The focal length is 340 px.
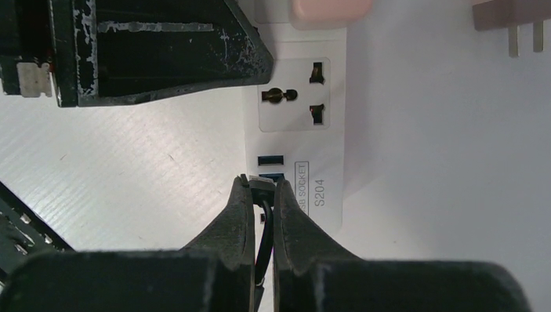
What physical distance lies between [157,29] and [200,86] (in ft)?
0.084

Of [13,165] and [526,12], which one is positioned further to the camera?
[13,165]

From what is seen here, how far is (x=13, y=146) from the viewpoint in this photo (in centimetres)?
19.0

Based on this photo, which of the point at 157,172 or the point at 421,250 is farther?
the point at 421,250

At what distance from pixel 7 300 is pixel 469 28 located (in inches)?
8.41

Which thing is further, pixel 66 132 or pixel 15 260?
pixel 15 260

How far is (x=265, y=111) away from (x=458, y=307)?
13.4 centimetres

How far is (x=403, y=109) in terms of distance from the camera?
7.58 inches

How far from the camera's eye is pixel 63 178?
197 mm

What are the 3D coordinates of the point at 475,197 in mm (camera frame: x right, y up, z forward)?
(124, -26, 212)

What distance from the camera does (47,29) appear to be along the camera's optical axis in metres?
0.085

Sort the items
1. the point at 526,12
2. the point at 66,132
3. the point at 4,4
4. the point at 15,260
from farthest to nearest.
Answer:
1. the point at 15,260
2. the point at 66,132
3. the point at 526,12
4. the point at 4,4

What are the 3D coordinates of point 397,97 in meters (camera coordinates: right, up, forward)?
(0.069, 0.033, 0.190)

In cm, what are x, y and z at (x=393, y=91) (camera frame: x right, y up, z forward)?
(6.6, 3.6, 18.9)

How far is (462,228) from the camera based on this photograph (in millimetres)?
218

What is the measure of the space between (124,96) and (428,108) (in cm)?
16.1

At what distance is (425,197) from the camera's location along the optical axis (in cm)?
21.0

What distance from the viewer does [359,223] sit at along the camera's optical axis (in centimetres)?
21.4

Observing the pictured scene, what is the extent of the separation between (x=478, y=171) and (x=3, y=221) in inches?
11.45

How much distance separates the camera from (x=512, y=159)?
205mm

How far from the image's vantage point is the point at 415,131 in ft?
0.646

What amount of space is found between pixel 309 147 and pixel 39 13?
0.117 m

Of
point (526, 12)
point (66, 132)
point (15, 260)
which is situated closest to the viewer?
point (526, 12)
